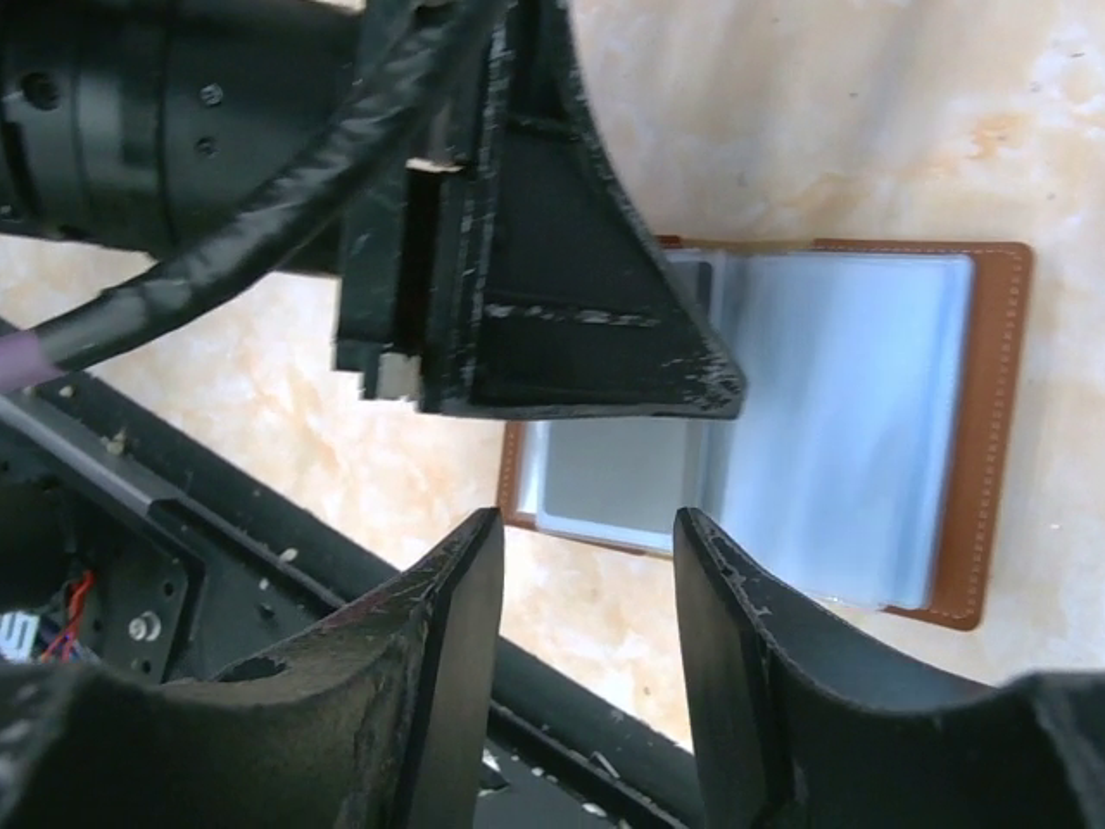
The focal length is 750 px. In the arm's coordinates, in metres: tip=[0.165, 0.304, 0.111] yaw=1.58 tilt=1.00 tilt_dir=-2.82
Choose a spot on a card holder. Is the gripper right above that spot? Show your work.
Card holder: pixel (1002, 258)
Where the gripper would land: (726, 500)
Error right in the picture ≈ 0.080 m
Error up in the picture ≈ 0.067 m
Picture right, in the arm's axes = (cos(yaw), sin(yaw)) = (cos(1.58), sin(1.58)) = (-0.009, 1.000)
Picture up, in the arm's axes = (-sin(yaw), cos(yaw)) = (-1.000, -0.009)
Move = error right · picture right + error up · picture up = 0.080 · (-0.009, 1.000) + 0.067 · (-1.000, -0.009) = (-0.068, 0.079) m
Goal = tip + move = (0.165, 0.304) + (-0.068, 0.079) = (0.097, 0.383) m
Distance to move = √((-0.068)² + 0.079²) = 0.104 m
Lined up (within 0.02 m)? 0.104 ≥ 0.02, so no
